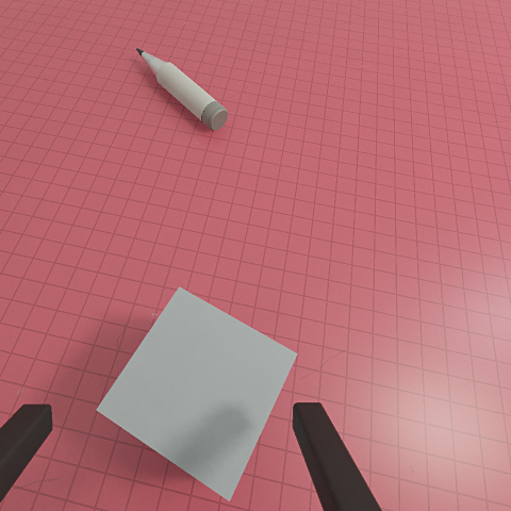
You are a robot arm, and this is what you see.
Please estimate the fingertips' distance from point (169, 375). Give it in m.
0.025 meters
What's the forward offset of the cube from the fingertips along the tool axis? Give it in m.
0.022 meters
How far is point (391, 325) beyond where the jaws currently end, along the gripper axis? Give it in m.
0.086 meters
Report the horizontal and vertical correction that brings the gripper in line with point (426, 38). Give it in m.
right by 0.198 meters and up by 0.203 meters
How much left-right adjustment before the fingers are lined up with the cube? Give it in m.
right by 0.007 meters
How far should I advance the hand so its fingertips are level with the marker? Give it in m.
0.160 meters
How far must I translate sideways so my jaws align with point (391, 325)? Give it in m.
right by 0.106 meters
